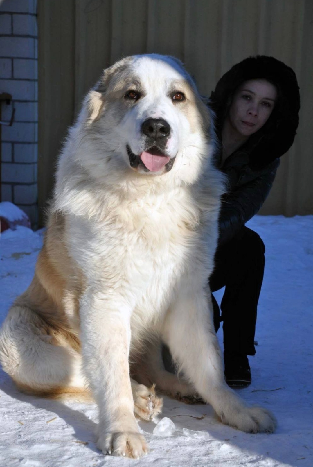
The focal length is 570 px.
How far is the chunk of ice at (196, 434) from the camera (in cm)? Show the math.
Opposite edges: (182, 432), (210, 436)
Real size: about 11.1 cm
Size in pixels = sqrt((210 - 182)^2 + (436 - 432)^2) = 28 px
Distance from the camera = focal length * real size / size in pixels = 570 * 11.1 / 28 = 226.0 cm
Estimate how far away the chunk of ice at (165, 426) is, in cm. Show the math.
Opposite edges: (153, 429), (175, 429)
Real size: about 9.0 cm
Size in pixels = 175 - 153 = 22 px
Distance from the camera = focal length * real size / size in pixels = 570 * 9.0 / 22 = 233.2 cm
